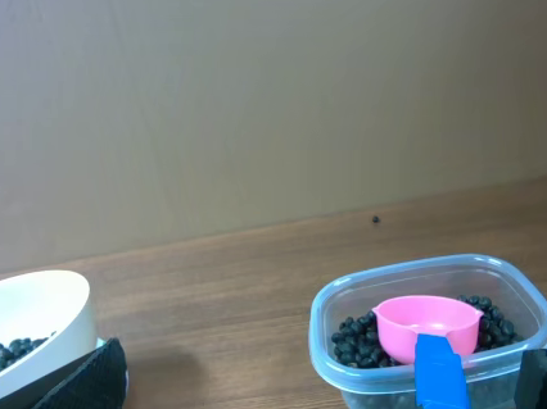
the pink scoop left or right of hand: right
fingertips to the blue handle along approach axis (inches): 2.8
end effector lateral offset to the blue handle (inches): right 2.1
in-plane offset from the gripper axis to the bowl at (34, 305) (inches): left 10.8, down 6.5
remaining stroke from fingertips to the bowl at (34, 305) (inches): 9.4
